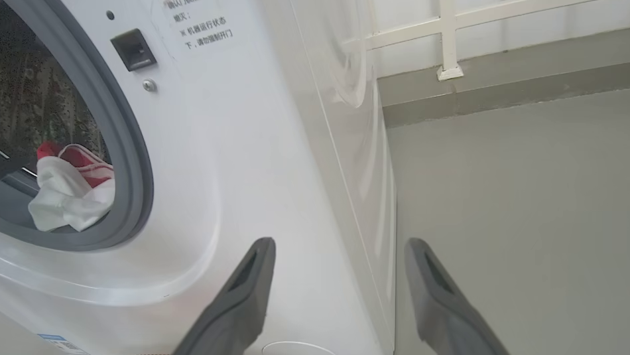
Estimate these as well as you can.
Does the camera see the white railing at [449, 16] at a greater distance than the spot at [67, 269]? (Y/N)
Y
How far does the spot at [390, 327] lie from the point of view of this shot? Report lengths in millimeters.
403
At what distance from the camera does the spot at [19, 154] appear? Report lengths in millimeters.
423
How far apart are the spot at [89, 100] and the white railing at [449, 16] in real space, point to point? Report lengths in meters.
0.853
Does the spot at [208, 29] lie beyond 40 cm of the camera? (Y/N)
N
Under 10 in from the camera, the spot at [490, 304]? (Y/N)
N
